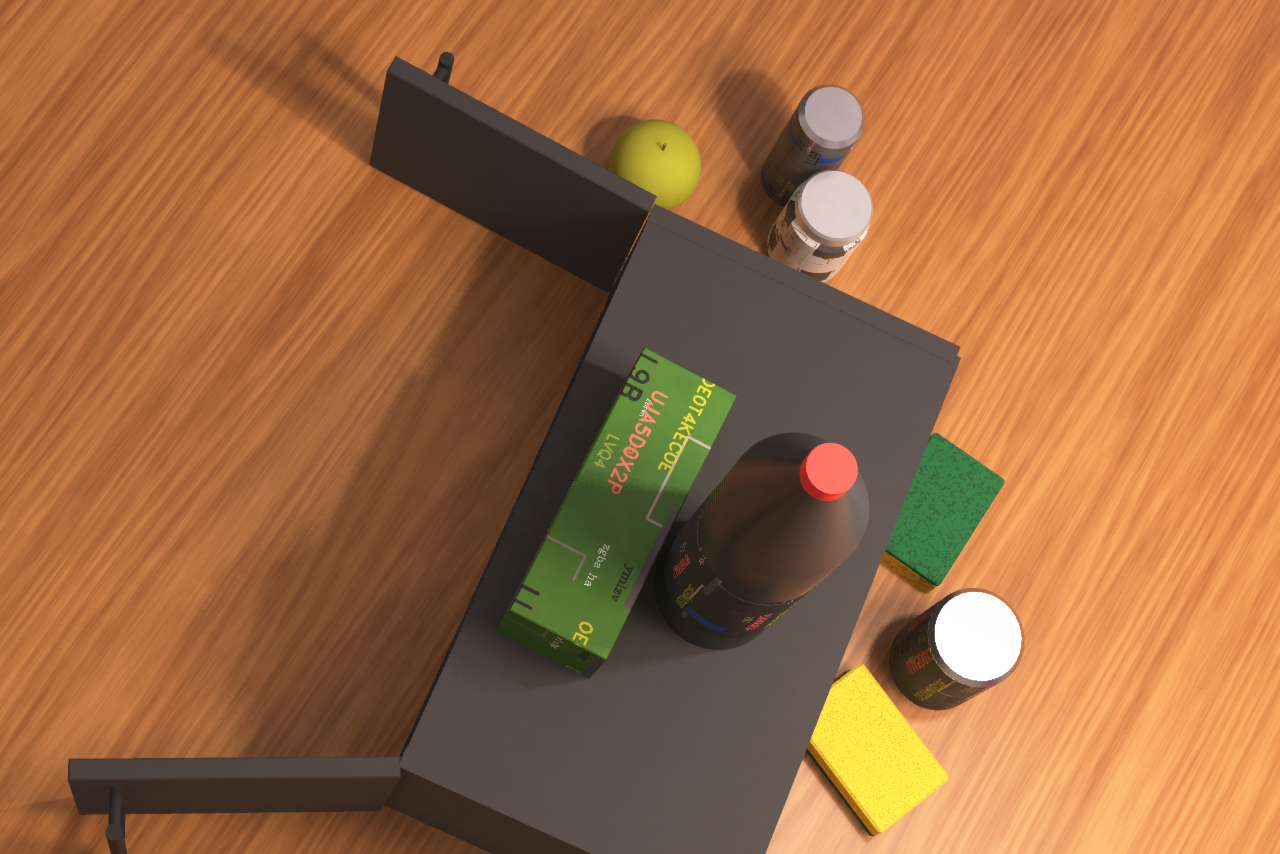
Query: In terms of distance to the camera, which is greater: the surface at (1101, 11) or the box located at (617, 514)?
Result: the surface at (1101, 11)
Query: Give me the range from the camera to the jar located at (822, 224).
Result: 1.81 m
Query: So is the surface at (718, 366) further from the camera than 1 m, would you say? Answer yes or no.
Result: yes
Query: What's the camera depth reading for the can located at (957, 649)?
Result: 1.72 m
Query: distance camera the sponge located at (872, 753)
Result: 1.78 m
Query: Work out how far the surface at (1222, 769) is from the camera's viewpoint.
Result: 1.85 m
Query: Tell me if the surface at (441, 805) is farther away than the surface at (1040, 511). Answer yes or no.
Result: no
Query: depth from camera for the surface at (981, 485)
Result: 1.85 m
